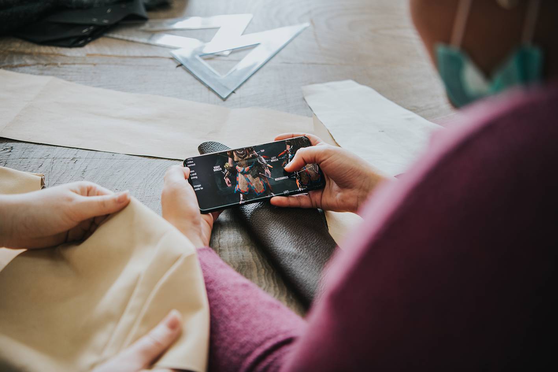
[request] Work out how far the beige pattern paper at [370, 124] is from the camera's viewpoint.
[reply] around 70.6 centimeters
